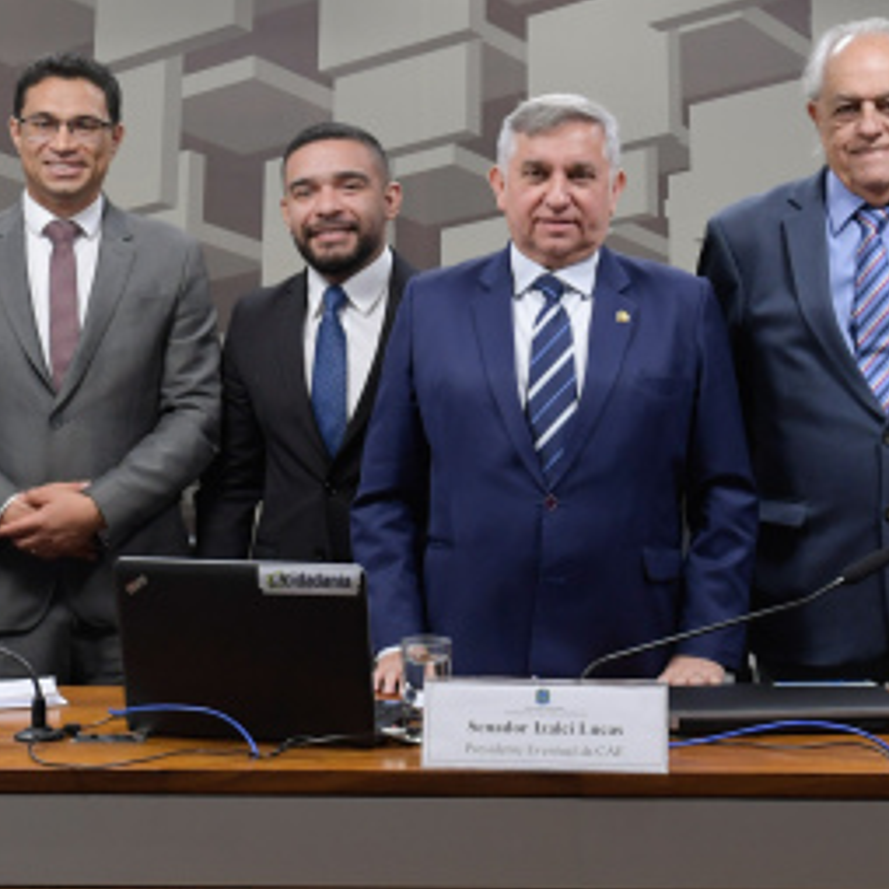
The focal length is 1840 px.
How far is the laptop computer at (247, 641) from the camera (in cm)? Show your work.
Opposite edges: (121, 652), (372, 652)
Actual size ≈ 27.5 cm
Size in the image = 372 - 121 = 251 px
Distance from the camera = focal length * actual size / size in the image = 1840 * 27.5 / 251 = 201.6 cm
